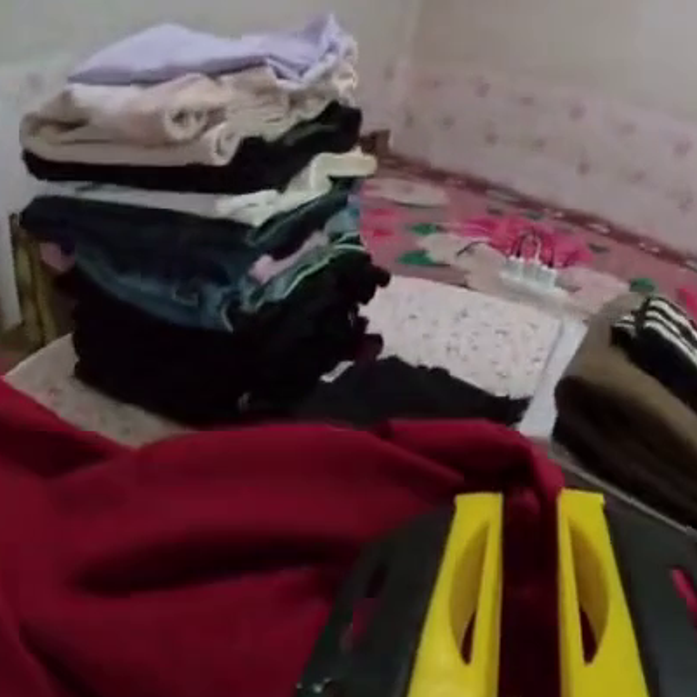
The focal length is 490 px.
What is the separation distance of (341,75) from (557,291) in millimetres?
894

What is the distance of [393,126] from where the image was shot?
9.840 feet

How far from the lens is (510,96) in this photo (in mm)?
2474

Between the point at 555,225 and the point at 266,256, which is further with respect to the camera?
the point at 555,225

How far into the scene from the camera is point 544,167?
2454mm

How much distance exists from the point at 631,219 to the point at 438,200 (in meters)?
1.003

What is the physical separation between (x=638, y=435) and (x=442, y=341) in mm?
509

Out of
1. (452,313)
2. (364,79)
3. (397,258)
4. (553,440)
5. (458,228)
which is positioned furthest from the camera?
(364,79)

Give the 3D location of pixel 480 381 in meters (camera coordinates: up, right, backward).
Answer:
(-0.046, 0.196, -0.721)

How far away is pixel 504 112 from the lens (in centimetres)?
252.0

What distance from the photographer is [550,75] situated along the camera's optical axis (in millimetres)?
2293

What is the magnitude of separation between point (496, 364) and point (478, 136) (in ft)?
7.556

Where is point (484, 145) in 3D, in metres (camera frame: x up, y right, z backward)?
(1.170, 0.673, -2.654)

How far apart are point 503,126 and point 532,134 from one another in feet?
0.592

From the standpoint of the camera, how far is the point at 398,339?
82.1 centimetres

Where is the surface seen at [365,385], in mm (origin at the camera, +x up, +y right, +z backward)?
(-42, 20, -586)

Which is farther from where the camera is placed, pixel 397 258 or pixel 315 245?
pixel 397 258

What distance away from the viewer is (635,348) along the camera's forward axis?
13.82 inches

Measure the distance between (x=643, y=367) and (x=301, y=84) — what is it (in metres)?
0.455

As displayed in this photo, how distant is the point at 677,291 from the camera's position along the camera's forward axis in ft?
5.077

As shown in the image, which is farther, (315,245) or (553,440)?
(315,245)

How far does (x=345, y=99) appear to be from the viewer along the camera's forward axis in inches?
23.57

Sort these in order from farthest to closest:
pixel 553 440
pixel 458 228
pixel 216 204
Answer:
pixel 458 228, pixel 216 204, pixel 553 440
